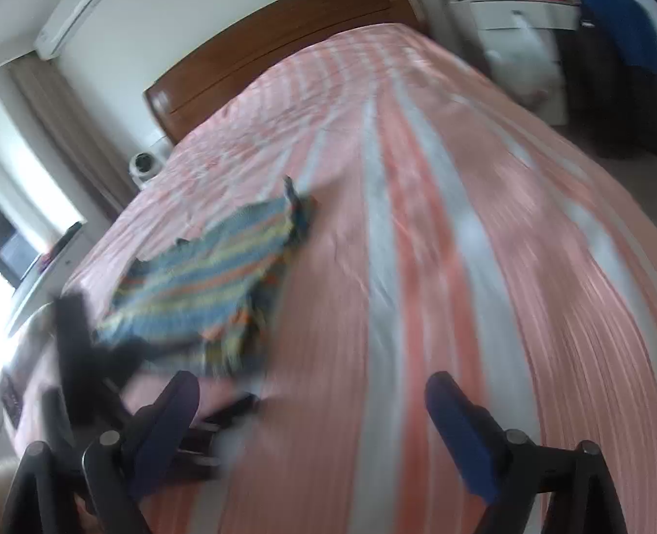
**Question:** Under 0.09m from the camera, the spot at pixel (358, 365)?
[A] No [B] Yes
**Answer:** A

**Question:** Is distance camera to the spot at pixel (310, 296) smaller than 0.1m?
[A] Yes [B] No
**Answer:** B

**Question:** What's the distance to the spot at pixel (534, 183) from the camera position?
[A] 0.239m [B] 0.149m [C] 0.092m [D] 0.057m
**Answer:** A

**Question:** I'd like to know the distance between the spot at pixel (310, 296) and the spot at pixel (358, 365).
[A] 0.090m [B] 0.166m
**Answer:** A

